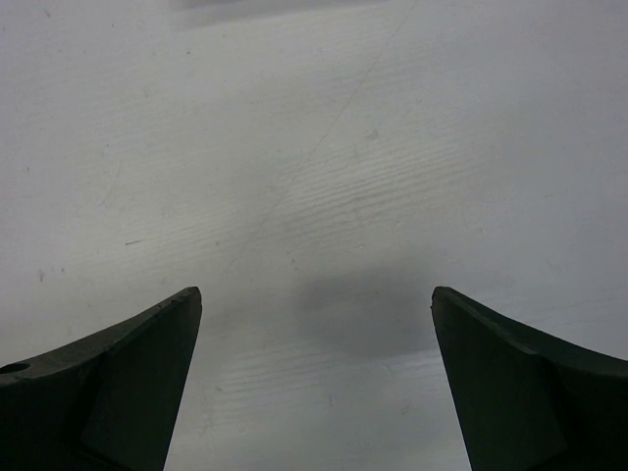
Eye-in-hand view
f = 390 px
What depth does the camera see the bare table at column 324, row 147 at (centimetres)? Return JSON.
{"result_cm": 20.6}
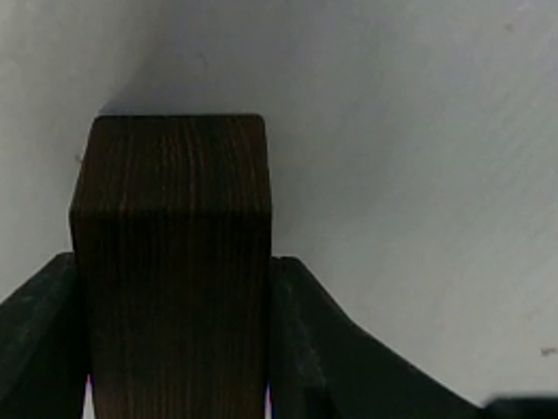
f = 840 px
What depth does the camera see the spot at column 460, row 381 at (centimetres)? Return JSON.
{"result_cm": 18.8}
